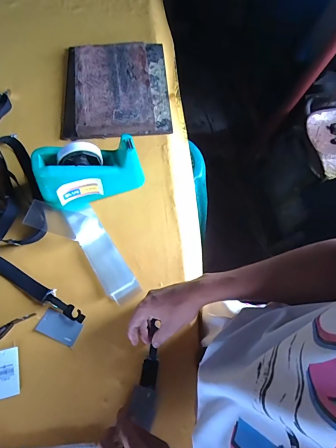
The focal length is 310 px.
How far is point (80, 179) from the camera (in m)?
0.563
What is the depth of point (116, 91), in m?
0.741
